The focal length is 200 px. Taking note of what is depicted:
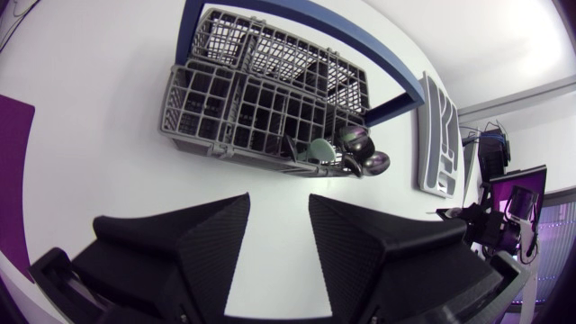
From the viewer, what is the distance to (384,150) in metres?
0.410

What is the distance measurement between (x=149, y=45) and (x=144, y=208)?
25.1 centimetres

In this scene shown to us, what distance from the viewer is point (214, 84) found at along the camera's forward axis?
17.1 cm

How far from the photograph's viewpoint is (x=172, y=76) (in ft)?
0.496

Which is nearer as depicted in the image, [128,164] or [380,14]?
[128,164]

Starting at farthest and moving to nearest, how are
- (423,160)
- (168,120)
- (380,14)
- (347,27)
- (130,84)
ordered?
1. (380,14)
2. (423,160)
3. (130,84)
4. (168,120)
5. (347,27)

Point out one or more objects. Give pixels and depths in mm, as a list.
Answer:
- basket [253, 100]: 192 mm
- cutlery [351, 153]: 200 mm

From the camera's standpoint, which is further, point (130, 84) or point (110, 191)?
point (130, 84)

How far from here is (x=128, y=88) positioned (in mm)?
233

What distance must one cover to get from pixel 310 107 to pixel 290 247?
21.9cm

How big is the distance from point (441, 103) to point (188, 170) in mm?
758

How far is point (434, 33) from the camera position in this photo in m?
0.542

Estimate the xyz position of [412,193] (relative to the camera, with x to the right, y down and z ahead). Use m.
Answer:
(0.345, 0.122, 0.438)

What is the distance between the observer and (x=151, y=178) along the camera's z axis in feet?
0.768

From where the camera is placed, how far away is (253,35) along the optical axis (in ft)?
0.616

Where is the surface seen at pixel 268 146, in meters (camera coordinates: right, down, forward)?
(-0.010, -0.001, 0.188)

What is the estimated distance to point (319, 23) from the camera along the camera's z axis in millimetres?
100

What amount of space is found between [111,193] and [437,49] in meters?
1.122
